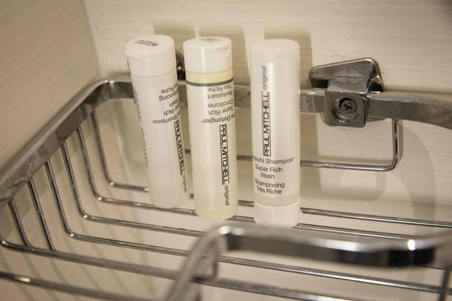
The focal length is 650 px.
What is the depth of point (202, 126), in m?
0.402
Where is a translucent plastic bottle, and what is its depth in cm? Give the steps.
Pixel: (276, 131)
Edges: (275, 39), (278, 226)
Size in pixels = √((278 − 275)² + (226 − 39)²) = 187 px
True size ≈ 11.2 cm
Distance = focal length × true size / size in pixels = 650 × 11.2 / 187 = 38.9 cm
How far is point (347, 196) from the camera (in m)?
0.469
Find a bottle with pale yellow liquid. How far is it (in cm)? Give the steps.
Pixel: (212, 126)
Edges: (208, 36), (217, 219)
Size in pixels = √((217 − 208)² + (219 − 36)²) = 183 px
True size ≈ 11.3 cm
Distance = focal length × true size / size in pixels = 650 × 11.3 / 183 = 40.1 cm
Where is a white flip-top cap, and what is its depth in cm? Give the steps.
Pixel: (151, 55)
Edges: (126, 55), (174, 54)
Size in pixels = √((174 − 126)² + (55 − 54)²) = 48 px
True size ≈ 2.9 cm
Distance = focal length × true size / size in pixels = 650 × 2.9 / 48 = 39.3 cm
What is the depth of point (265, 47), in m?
0.373
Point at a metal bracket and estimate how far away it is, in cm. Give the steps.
Pixel: (347, 90)
Edges: (339, 125), (354, 60)
Size in pixels = √((354 − 339)² + (125 − 60)²) = 67 px
True size ≈ 4.1 cm
Distance = focal length × true size / size in pixels = 650 × 4.1 / 67 = 39.8 cm
